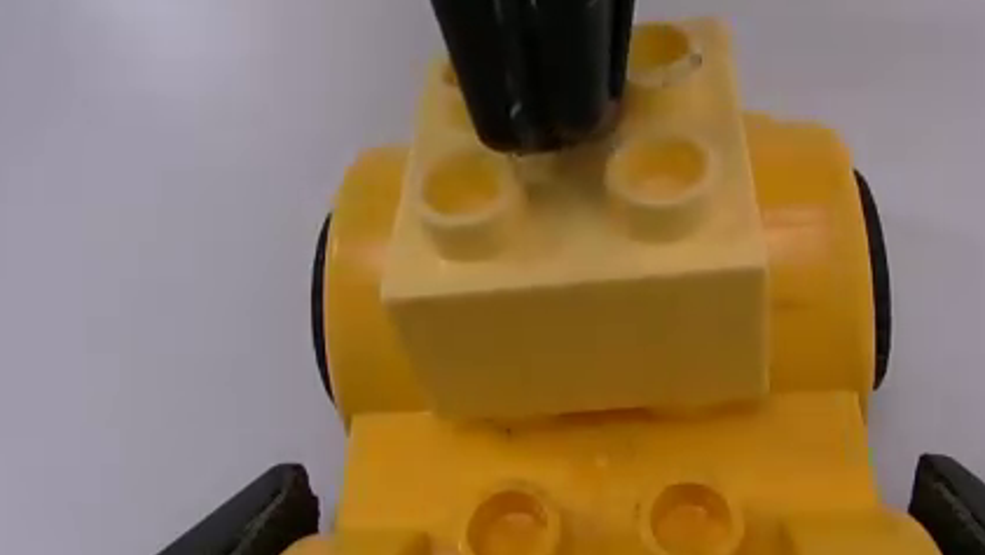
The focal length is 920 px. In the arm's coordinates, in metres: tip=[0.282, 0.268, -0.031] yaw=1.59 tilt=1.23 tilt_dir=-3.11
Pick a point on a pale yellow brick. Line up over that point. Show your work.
Pale yellow brick: pixel (583, 331)
Going straight down, the gripper lands at: (615, 513)
Error right in the picture ~ -0.001 m
Error up in the picture ~ 0.006 m
Picture right, in the arm's axes = (cos(yaw), sin(yaw)) = (cos(1.59), sin(1.59)) = (-0.019, 1.000)
Picture up, in the arm's axes = (-sin(yaw), cos(yaw)) = (-1.000, -0.019)
Move = error right * picture right + error up * picture up = -0.001 * (-0.019, 1.000) + 0.006 * (-1.000, -0.019) = (-0.006, -0.001) m
Target = tip + move = (0.282, 0.268) + (-0.006, -0.001) = (0.276, 0.267) m
Length of the move = sqrt((-0.006)**2 + (-0.001)**2) = 0.006 m
Already lined up (within 0.02 m)? 0.006 < 0.02, so yes
